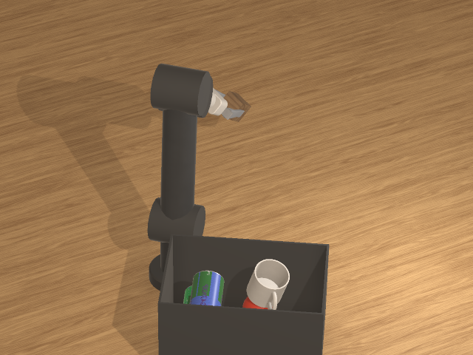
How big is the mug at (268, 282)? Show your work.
Actual size ≈ 11.3 cm
Edge pixels: (258, 305), (278, 261)
Size in the image = √((278 - 258)² + (305 - 261)²) = 48 px
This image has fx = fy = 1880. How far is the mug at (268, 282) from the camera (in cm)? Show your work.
Depth = focal length · actual size / size in the image = 1880 · 11.3 / 48 = 442.6 cm
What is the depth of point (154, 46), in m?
5.610
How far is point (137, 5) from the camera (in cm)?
579.8
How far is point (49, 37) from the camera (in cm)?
564.2
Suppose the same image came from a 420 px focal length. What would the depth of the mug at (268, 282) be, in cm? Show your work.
Depth = focal length · actual size / size in the image = 420 · 11.3 / 48 = 98.9 cm
